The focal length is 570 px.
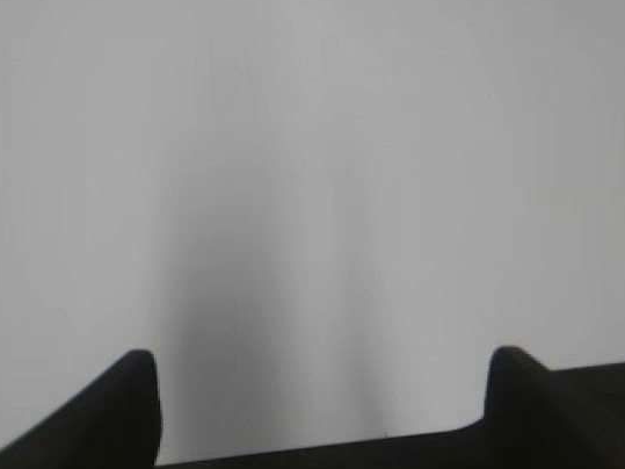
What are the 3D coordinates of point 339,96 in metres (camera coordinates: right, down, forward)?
(0.018, -0.095, 0.394)

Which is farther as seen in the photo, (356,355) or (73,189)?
(73,189)

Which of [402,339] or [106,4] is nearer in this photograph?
[402,339]

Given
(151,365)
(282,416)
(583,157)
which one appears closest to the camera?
(151,365)

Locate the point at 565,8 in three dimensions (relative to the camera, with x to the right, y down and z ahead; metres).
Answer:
(0.181, -0.161, 0.410)

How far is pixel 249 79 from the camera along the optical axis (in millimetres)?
403

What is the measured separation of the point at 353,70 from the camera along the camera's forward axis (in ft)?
1.317

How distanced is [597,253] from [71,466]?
33.5 cm

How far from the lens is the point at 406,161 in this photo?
0.374m

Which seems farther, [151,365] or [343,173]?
[343,173]

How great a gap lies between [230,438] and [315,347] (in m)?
0.068

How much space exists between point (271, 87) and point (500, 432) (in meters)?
0.327

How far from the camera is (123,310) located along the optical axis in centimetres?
34.8

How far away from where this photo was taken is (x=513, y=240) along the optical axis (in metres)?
0.351

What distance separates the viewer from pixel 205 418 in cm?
32.3

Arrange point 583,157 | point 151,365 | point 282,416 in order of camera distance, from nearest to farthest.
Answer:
point 151,365
point 282,416
point 583,157

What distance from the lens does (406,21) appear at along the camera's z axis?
0.414 metres

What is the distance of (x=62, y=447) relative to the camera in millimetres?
83

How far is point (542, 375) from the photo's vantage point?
4.12 inches

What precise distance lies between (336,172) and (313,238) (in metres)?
0.049

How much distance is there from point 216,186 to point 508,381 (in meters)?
0.291

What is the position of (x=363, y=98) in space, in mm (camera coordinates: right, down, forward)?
(35, -94, 393)

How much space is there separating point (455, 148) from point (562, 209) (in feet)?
0.251
